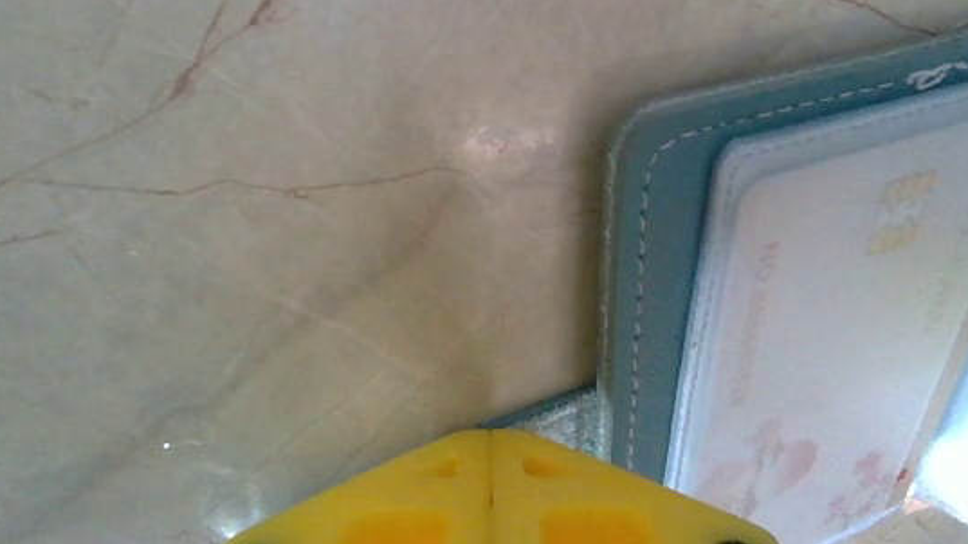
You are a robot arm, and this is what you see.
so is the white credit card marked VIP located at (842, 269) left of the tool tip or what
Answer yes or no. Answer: No
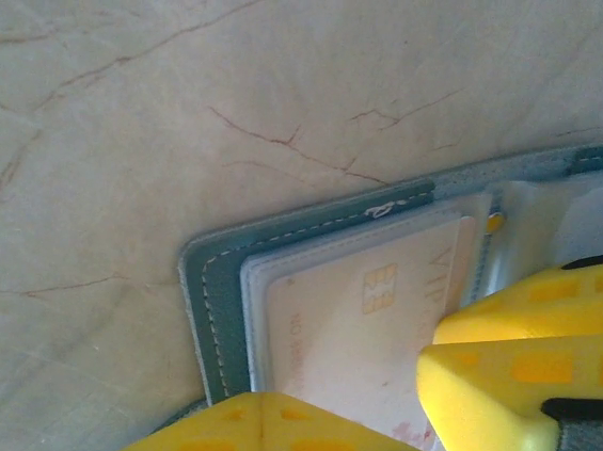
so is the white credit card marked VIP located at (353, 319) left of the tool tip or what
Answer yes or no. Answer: No
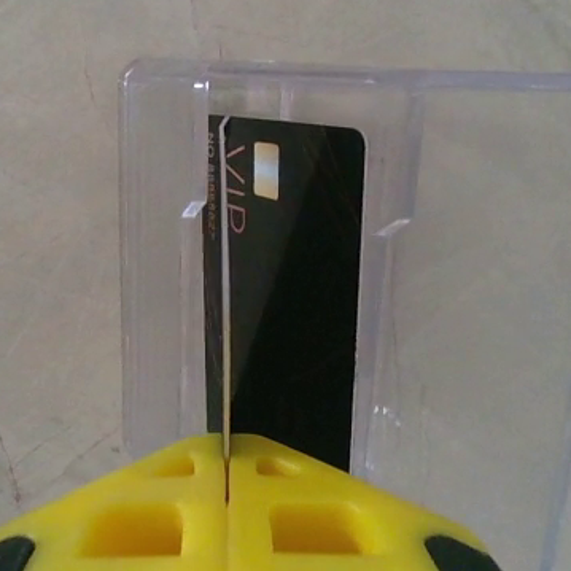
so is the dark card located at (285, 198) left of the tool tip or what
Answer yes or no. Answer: No
